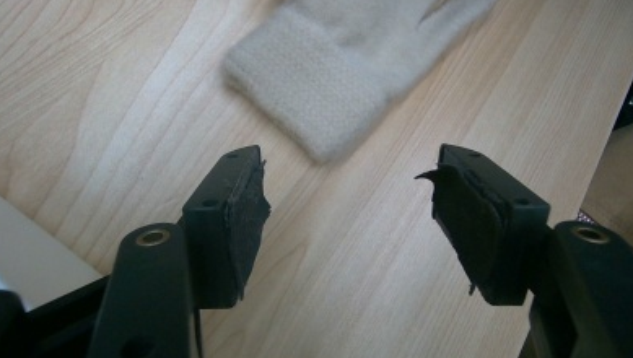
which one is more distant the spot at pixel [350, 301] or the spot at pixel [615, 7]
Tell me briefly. The spot at pixel [615, 7], it's more distant.
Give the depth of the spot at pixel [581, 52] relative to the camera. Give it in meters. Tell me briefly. 0.238 m from the camera.
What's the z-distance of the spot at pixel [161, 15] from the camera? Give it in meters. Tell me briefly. Its depth is about 0.189 m.
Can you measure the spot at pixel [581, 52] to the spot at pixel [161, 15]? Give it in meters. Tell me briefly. Approximately 0.271 m.
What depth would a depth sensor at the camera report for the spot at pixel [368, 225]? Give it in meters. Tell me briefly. It's roughly 0.182 m from the lens.
